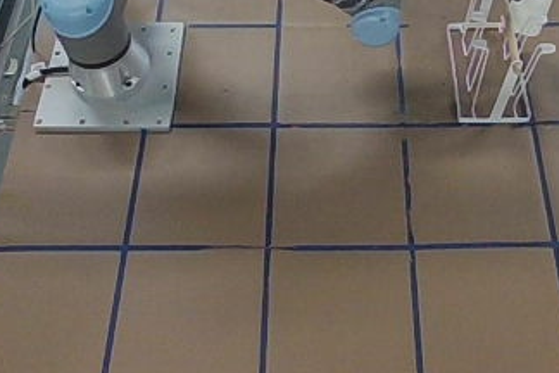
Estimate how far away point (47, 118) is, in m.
1.178
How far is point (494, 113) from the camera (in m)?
1.167
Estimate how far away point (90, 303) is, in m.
1.020
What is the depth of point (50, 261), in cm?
105.4
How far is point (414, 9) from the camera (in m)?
1.313
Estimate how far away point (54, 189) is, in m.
1.118
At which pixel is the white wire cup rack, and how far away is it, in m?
(489, 87), 1.207 m
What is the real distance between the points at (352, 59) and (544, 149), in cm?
40.1
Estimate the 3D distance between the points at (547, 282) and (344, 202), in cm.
35.8
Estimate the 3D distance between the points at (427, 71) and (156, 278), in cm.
62.9
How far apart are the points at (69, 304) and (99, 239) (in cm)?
11.5
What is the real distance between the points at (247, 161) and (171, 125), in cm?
16.4
